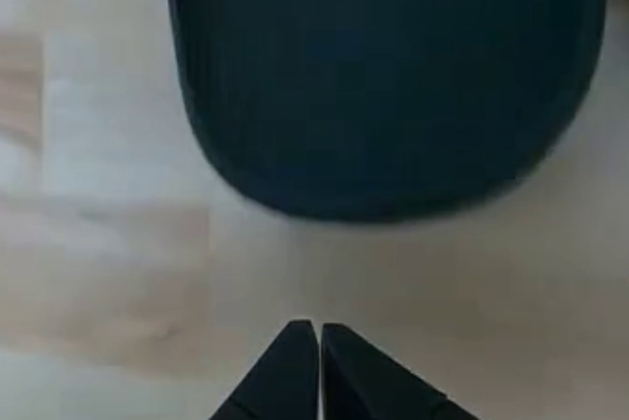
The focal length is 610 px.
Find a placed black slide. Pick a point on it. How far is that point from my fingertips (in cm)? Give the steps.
Where the fingertips would meet: pixel (334, 349), depth ≈ 10.9 cm
Placed black slide: pixel (391, 30), depth ≈ 11.6 cm
Forward = object depth - fingertip depth = 11.6 - 10.9 = 0.7 cm
Right of the fingertips ≈ 1.2 cm
Down from the fingertips ≈ -6.0 cm
Total distance = √(forward² + right² + down²) = √(0.7² + 1.2² + (-6.0)²) = 6.2 cm
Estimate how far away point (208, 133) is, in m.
0.13
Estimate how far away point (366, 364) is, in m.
0.09
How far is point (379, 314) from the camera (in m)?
0.13
